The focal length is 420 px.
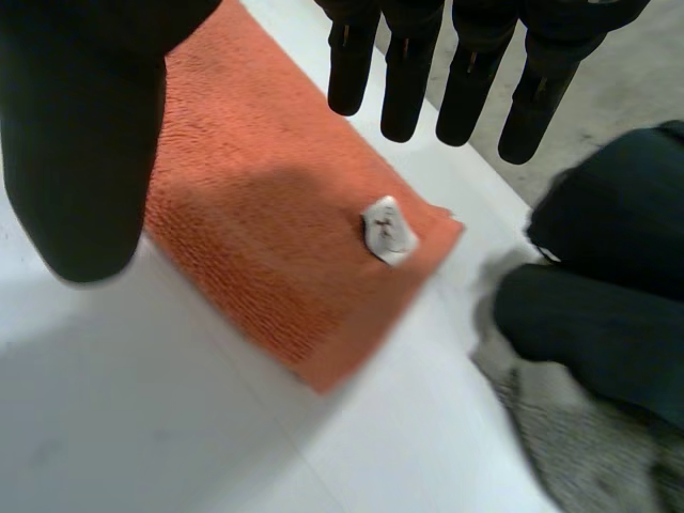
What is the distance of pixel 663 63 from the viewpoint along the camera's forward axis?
0.47 m

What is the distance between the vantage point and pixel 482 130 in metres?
0.58

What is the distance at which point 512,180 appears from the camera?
0.58m

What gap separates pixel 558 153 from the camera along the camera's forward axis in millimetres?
543

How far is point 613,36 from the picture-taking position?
48.3cm

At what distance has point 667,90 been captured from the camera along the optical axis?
471mm

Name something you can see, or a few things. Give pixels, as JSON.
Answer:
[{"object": "small white tag", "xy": [387, 229]}]

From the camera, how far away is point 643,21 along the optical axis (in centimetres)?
46.5
